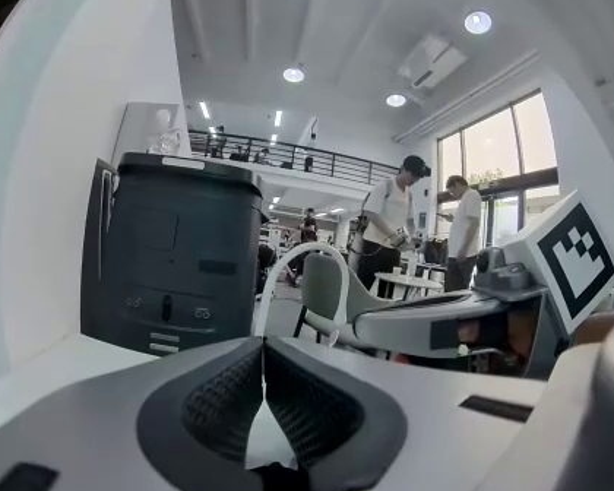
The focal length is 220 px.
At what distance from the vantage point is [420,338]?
0.14 m

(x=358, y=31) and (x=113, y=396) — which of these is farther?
(x=358, y=31)

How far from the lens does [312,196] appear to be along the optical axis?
20.142 ft

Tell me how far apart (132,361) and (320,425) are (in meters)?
0.52

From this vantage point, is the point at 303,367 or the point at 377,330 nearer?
the point at 303,367

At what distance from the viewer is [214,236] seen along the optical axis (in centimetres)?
63.0

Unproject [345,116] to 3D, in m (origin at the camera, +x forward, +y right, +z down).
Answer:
(5.844, 1.236, -3.687)

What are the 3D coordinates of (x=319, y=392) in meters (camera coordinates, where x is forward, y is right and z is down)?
(0.071, 0.006, 0.051)

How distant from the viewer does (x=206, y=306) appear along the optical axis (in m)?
0.64

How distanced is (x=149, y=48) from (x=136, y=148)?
1.16 meters

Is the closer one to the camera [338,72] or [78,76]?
[78,76]

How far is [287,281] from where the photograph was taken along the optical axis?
406.0cm

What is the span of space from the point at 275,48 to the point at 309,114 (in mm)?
1969

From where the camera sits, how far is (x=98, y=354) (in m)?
0.34

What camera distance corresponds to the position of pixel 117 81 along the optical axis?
0.34m

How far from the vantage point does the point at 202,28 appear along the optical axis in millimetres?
3166

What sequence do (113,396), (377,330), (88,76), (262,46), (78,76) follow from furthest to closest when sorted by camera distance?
(262,46)
(88,76)
(78,76)
(377,330)
(113,396)

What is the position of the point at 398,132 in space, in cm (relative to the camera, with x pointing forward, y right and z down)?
(628.6, 293.1, -340.5)

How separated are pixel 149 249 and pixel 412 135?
286.98 inches

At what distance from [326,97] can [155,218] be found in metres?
6.19

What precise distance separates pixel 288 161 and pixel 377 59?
3.45 meters

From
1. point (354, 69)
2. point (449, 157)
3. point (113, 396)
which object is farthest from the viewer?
point (449, 157)

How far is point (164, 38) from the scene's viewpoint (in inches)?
59.79
